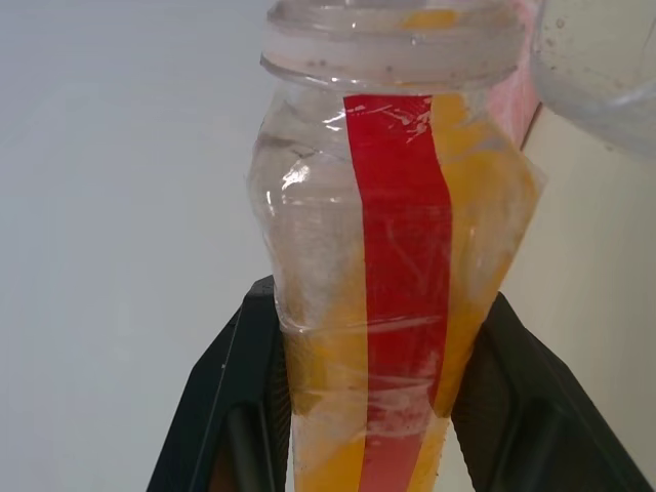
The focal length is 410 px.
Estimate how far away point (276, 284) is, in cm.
6.7
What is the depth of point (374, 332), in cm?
6.3
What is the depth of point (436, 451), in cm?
8.0
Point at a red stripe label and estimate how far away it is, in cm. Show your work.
Pixel: (397, 287)
Opposite edges: (366, 294), (448, 291)
Size in pixels = √((448 - 366)² + (294 - 291)²) = 82 px
Real size ≈ 1.2 cm
Distance from the camera = focal length · real size / size in pixels = 410 · 1.2 / 82 = 6.0 cm
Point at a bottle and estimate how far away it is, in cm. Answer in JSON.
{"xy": [400, 255], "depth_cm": 5.9}
